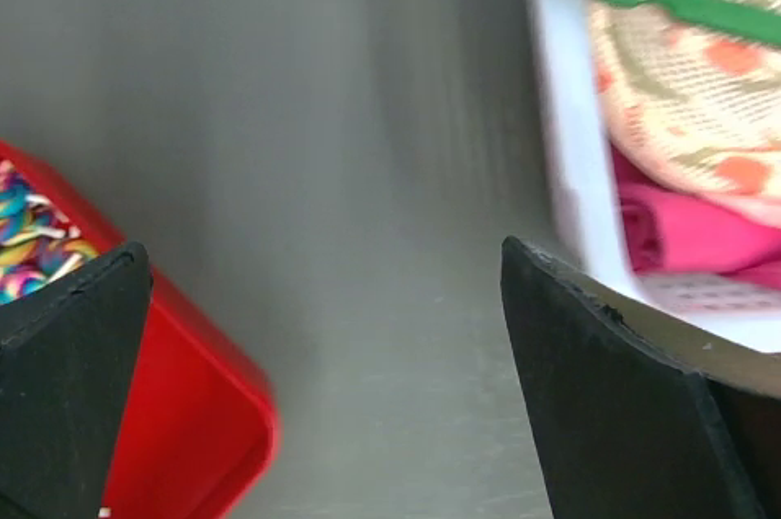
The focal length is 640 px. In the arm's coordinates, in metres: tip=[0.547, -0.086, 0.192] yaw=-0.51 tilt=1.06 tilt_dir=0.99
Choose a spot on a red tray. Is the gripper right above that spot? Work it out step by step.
Red tray: at (200, 425)
Spot straight below the gripper: (287, 277)
Gap right in the picture ~ -0.040 m
Gap up in the picture ~ -0.069 m
Picture right, in the arm's axes = (cos(yaw), sin(yaw)) = (cos(-0.51), sin(-0.51)) = (0.873, -0.488)
Picture up, in the arm's axes = (-sin(yaw), cos(yaw)) = (0.488, 0.873)
Move = gap right * picture right + gap up * picture up = -0.040 * (0.873, -0.488) + (-0.069) * (0.488, 0.873) = (-0.069, -0.041) m
Goal = tip + move = (0.547, -0.086) + (-0.069, -0.041) = (0.478, -0.127) m
Length of the move = sqrt((-0.069)**2 + (-0.041)**2) = 0.080 m
Lined up (within 0.02 m)? 0.080 >= 0.02, so no
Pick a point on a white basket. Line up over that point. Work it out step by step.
White basket: at (770, 320)
Spot straight below the gripper: (287, 277)
Gap right in the picture ~ 0.170 m
Gap up in the picture ~ -0.019 m
Picture right, in the arm's axes = (cos(yaw), sin(yaw)) = (cos(-0.51), sin(-0.51)) = (0.873, -0.488)
Picture up, in the arm's axes = (-sin(yaw), cos(yaw)) = (0.488, 0.873)
Move = gap right * picture right + gap up * picture up = 0.170 * (0.873, -0.488) + (-0.019) * (0.488, 0.873) = (0.139, -0.100) m
Goal = tip + move = (0.547, -0.086) + (0.139, -0.100) = (0.686, -0.186) m
Length of the move = sqrt(0.139**2 + (-0.100)**2) = 0.171 m
Lined up before the move (within 0.02 m)? 0.171 >= 0.02, so no
